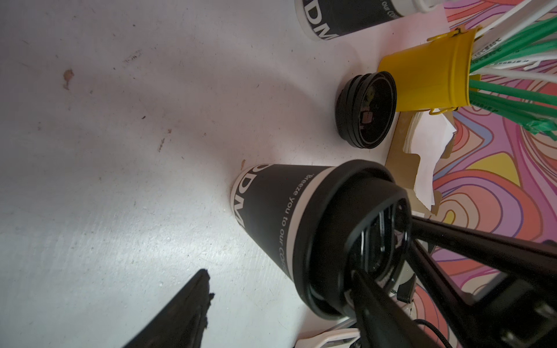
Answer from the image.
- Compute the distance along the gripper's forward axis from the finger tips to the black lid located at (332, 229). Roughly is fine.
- The black lid located at (332, 229): 1 cm.
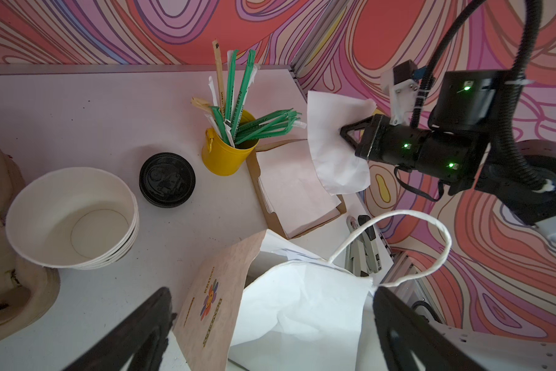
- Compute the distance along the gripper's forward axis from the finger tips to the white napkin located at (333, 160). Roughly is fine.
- The white napkin located at (333, 160): 29 cm.
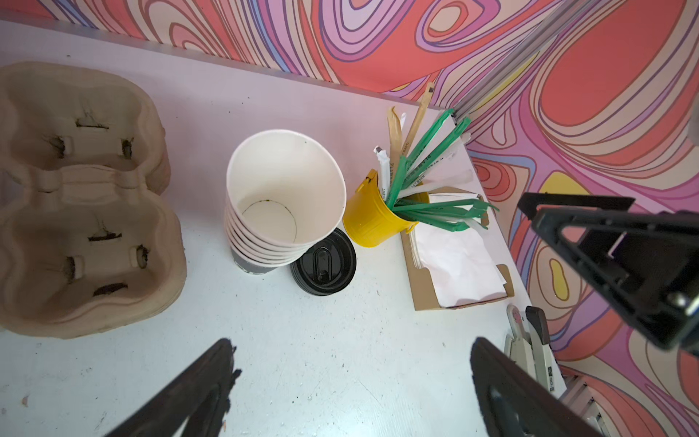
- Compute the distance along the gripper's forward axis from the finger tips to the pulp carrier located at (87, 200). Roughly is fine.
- The pulp carrier located at (87, 200): 12 cm.
